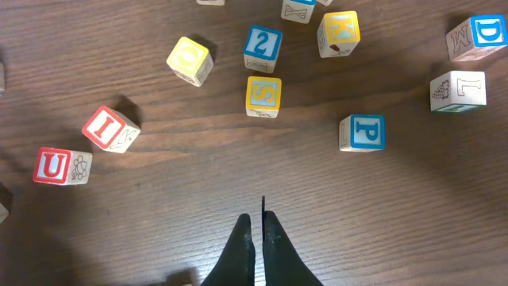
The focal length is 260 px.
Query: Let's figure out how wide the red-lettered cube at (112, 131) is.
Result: 4.1 cm
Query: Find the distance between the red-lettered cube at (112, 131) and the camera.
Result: 22.3 cm
